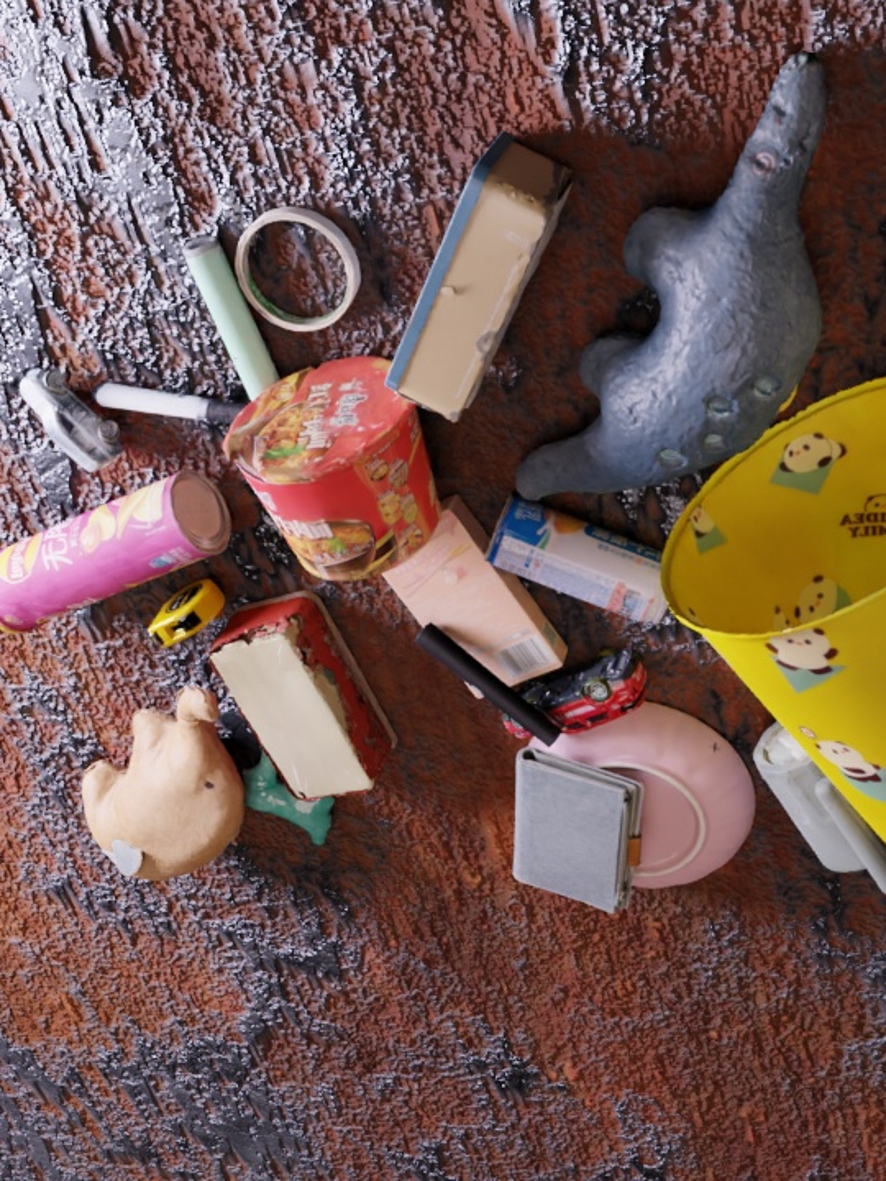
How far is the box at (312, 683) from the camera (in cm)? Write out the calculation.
Edges: (250, 604), (358, 792)
Real size: about 17.5 cm
Size in the image = sqrt((358 - 250)^2 + (792 - 604)^2) = 217 px
Focal length: about 1510 px
Depth = focal length * real size / size in the image = 1510 * 17.5 / 217 = 121.8 cm
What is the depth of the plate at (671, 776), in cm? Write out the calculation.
Edges: (609, 721), (718, 869)
Real size: about 14.8 cm
Size in the image = sqrt((718 - 609)^2 + (869 - 721)^2) = 184 px
Depth = focal length * real size / size in the image = 1510 * 14.8 / 184 = 121.5 cm
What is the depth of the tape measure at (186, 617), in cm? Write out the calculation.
Edges: (153, 637), (220, 587)
Real size: about 6.6 cm
Size in the image = sqrt((220 - 153)^2 + (637 - 587)^2) = 84 px
Depth = focal length * real size / size in the image = 1510 * 6.6 / 84 = 118.6 cm
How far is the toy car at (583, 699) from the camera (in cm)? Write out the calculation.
Edges: (505, 727), (646, 671)
Real size: about 11.7 cm
Size in the image = sqrt((646 - 505)^2 + (727 - 671)^2) = 152 px
Depth = focal length * real size / size in the image = 1510 * 11.7 / 152 = 116.2 cm
